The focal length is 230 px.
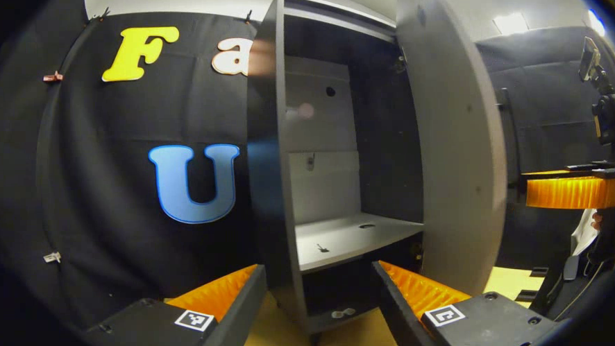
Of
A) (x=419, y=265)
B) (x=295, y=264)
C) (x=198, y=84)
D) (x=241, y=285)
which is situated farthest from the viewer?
(x=198, y=84)

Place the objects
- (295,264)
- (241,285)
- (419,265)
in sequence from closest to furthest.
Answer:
(241,285) → (295,264) → (419,265)

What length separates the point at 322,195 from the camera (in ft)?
2.21

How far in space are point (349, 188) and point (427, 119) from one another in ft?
1.18

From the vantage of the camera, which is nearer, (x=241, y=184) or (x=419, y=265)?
(x=419, y=265)

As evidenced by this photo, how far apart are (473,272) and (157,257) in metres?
0.92

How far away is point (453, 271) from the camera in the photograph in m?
0.40

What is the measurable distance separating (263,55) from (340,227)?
51.6 centimetres

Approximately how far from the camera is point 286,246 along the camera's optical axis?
0.35m

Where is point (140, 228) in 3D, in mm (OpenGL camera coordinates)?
(-558, -219, -569)

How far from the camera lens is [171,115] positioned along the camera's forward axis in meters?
0.64

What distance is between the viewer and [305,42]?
53.9 cm

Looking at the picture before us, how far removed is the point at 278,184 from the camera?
346mm

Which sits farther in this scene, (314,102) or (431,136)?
(314,102)

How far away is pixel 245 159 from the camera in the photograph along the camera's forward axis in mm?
752

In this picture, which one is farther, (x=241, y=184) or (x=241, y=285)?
(x=241, y=184)

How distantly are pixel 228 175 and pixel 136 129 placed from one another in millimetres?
381

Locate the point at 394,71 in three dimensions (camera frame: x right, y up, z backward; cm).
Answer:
(24.4, 32.0, -52.8)

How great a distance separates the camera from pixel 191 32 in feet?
2.14

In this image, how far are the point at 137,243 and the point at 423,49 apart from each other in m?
1.08

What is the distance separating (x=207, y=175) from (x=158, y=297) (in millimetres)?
590

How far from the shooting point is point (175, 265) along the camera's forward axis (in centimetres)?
61.7

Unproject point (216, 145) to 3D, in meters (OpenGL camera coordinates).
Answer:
(-0.310, 0.105, -0.710)
